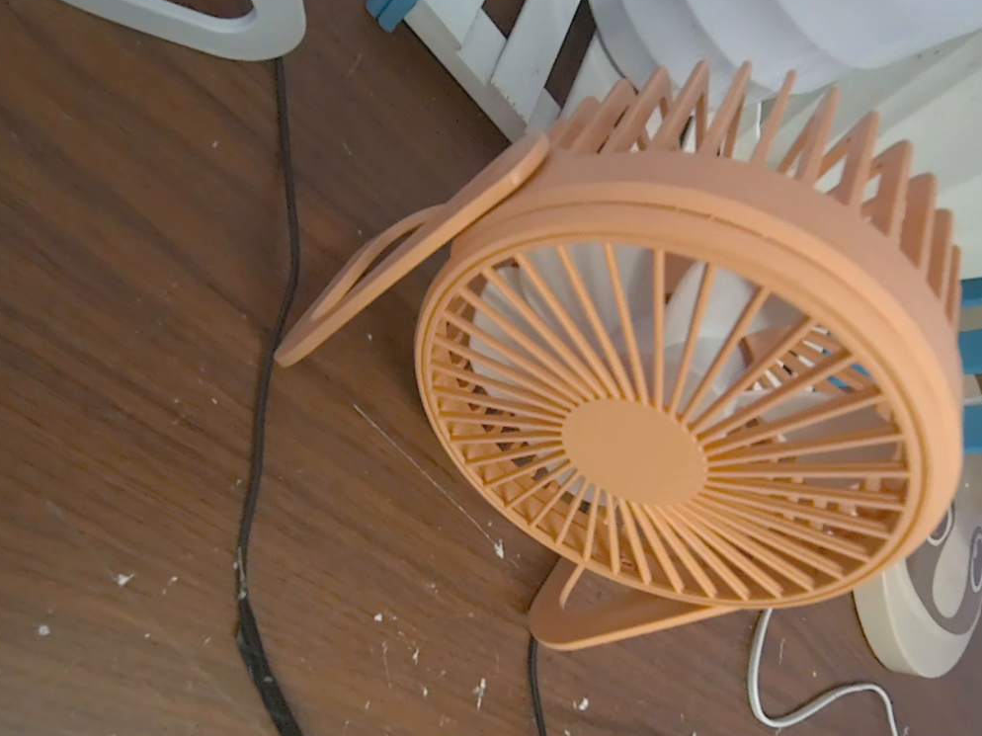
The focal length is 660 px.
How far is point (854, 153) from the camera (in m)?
0.14
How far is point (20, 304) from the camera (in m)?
0.17
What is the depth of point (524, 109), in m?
0.23
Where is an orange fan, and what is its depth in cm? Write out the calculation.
Location: (689, 401)
Edge pixels: (521, 142), (822, 601)
Size in the image = sqrt((822 - 521)**2 + (601 - 142)**2) = 549 px
True size ~ 13.6 cm
Distance = focal length * true size / size in the image = 660 * 13.6 / 549 = 16.3 cm
